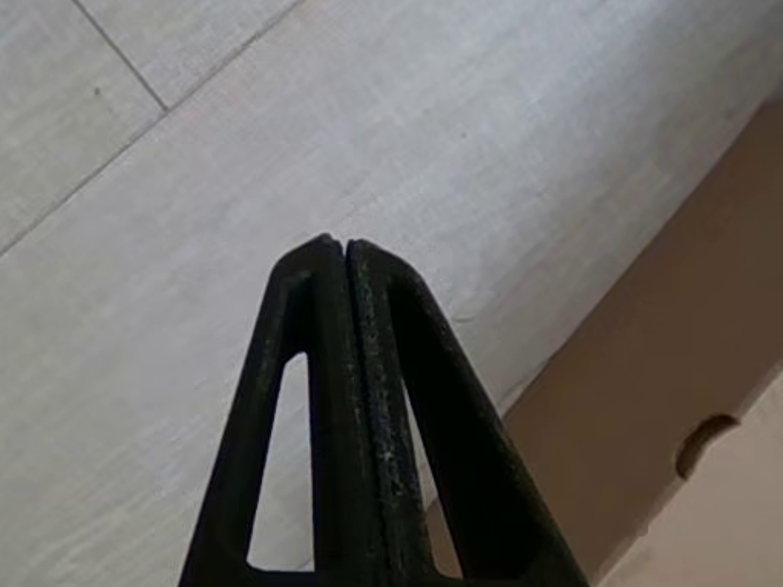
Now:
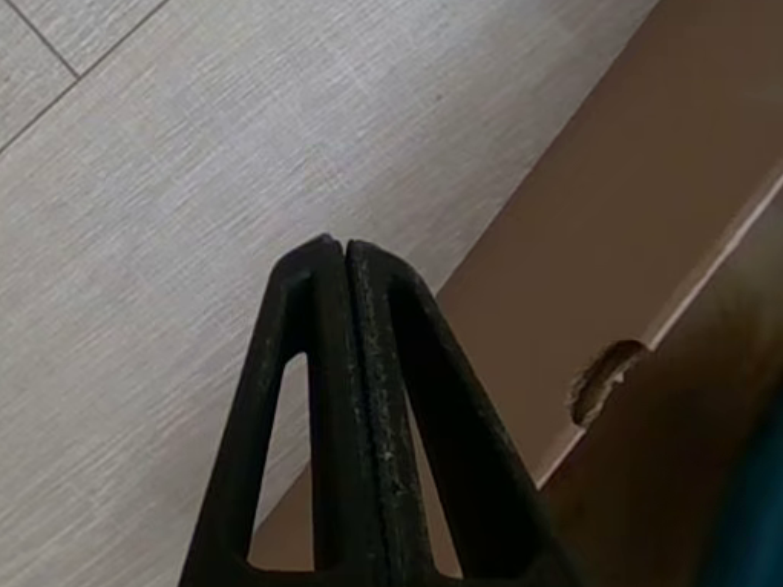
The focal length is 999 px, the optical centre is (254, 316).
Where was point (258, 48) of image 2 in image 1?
[315, 90]
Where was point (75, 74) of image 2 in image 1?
[165, 107]
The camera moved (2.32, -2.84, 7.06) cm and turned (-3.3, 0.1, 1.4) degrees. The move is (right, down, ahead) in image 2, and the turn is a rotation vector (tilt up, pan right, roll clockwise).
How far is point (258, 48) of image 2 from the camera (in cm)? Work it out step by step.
In image 1: (315, 90)
Lens distortion: small
Corrected for the turn = (315, 90) rotated by (3.3, -0.1, -1.4) degrees = (308, 27)
Parallax in x = 308 - 258 = 50 px
Pixels from centre = 308 - 254 = 54 px
Depth = (focal length · move right - pixels from centre · move ahead) / parallax = (999 · 2.32 - 54 · 7.06) / 50 = (2317.68 - 381.24) / 50 = 1936.44 / 50 = 38.7 cm
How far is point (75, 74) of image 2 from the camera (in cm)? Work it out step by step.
In image 1: (165, 107)
Lens distortion: small
Corrected for the turn = (165, 107) rotated by (3.3, -0.1, -1.4) degrees = (156, 48)
Parallax in x = 156 - 75 = 81 px
Pixels from centre = 156 - 254 = -98 px
Depth = (focal length · move right - pixels from centre · move ahead) / parallax = (999 · 2.32 - (-98) · 7.06) / 81 = (2317.68 - (-691.88)) / 81 = 3009.56 / 81 = 37.2 cm
